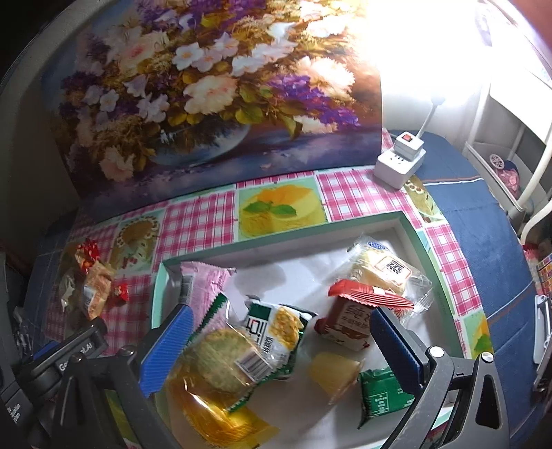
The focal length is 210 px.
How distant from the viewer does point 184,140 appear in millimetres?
263

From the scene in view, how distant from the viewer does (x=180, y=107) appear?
22.8 centimetres

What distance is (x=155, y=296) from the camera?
199 millimetres

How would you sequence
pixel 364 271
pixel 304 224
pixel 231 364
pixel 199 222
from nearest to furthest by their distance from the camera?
1. pixel 231 364
2. pixel 364 271
3. pixel 304 224
4. pixel 199 222

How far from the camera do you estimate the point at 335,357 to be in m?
0.148

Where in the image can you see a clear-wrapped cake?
(383,269)

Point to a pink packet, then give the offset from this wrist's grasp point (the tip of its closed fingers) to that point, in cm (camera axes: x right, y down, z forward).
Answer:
(201, 287), offset (-7.4, 0.6, 5.9)

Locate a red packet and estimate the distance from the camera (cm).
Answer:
[348, 318], 14.4 cm

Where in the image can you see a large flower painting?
(207, 96)

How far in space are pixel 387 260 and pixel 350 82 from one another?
24.0cm

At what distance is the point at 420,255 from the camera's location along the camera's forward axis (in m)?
0.191

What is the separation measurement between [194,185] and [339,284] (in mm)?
277

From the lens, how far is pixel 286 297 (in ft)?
0.689

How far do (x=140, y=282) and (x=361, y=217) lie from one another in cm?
29.4

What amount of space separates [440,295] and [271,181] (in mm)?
271

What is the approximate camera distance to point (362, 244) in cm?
20.2

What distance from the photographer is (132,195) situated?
0.313 metres

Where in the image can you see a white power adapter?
[400, 158]

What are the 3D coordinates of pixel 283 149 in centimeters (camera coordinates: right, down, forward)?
(0.6, -13.6, 28.6)

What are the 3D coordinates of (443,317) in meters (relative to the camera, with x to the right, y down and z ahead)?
(0.162, 0.074, 0.154)

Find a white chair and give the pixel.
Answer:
(517, 145)

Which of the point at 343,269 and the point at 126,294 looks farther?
the point at 126,294

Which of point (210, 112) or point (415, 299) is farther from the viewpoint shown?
point (210, 112)
